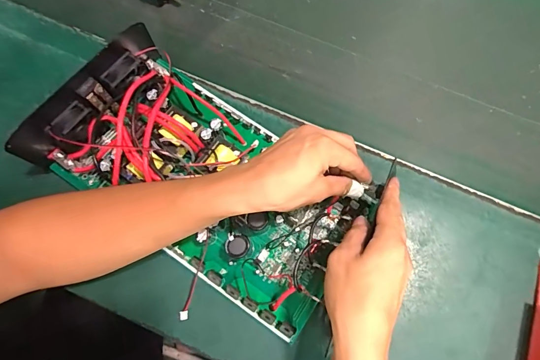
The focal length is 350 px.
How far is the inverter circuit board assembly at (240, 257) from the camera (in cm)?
39.3
